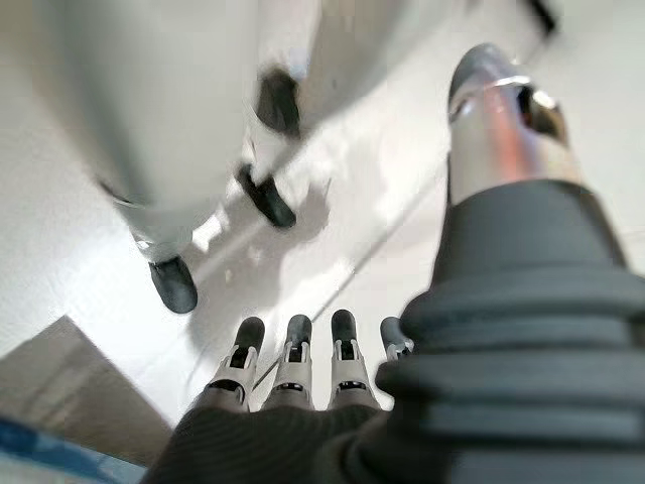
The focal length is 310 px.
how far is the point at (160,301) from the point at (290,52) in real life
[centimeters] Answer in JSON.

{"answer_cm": 62}

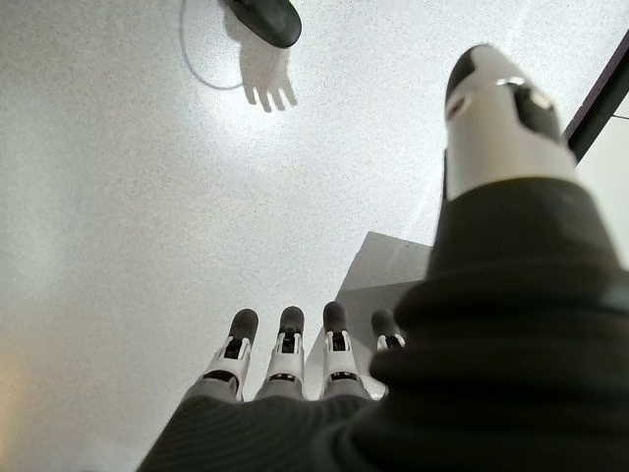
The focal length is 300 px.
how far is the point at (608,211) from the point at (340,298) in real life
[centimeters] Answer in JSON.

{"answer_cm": 53}

